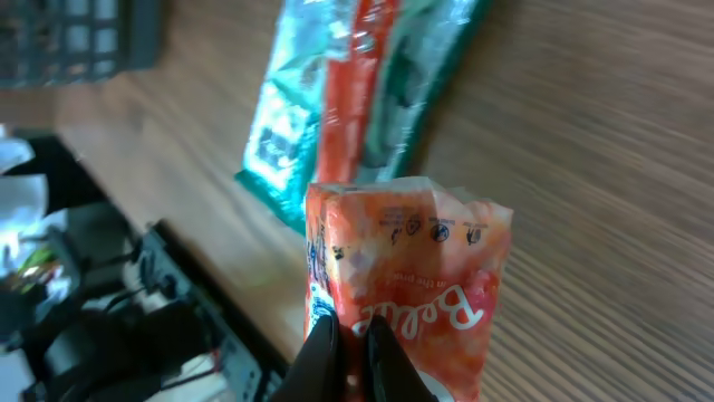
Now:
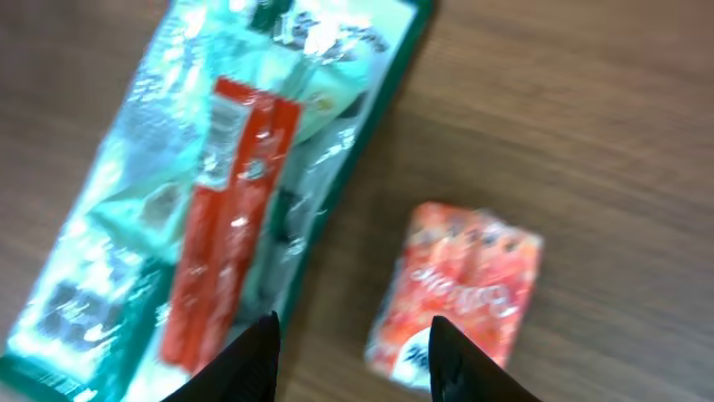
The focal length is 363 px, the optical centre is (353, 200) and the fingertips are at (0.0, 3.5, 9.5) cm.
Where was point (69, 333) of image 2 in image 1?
[271, 160]
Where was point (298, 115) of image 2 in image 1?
out of view
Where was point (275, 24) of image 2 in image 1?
out of view
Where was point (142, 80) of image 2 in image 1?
out of view
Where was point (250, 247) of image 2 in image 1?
[367, 107]
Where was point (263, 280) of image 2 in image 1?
[384, 135]
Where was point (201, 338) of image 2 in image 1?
[339, 172]
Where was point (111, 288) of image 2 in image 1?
[291, 133]
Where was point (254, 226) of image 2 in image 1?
[369, 90]
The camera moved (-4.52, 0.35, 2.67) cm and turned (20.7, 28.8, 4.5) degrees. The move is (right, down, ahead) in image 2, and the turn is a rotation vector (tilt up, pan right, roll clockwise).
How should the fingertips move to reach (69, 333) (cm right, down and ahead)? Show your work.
In image 1: (271, 160)
Lens distortion: too large to triangulate
Depth by eye ≈ 18.1 cm
Right of the camera ≈ -14.4 cm
Down from the camera ≈ 6.7 cm
From the fingertips = (right, down, depth) − fingertips = (-14.4, 6.7, 18.1) − (0.0, 3.5, 9.5) = (-14.4, 3.2, 8.6) cm
Between the fingers? no
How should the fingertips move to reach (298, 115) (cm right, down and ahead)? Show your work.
In image 1: out of view, so can't triangulate
Depth by eye ≈ 13.2 cm
Right of the camera = (x − centre x) × depth ÷ focal length = (298 − 353) × 13.2 ÷ 363 = -2.0 cm
Down from the camera = (y − centre y) × depth ÷ focal length = (115 − 200) × 13.2 ÷ 363 = -3.1 cm
From the fingertips = (right, down, depth) − fingertips = (-2.0, -3.1, 13.2) − (0.0, 3.5, 9.5) = (-2.0, -6.6, 3.7) cm
Between the fingers? no
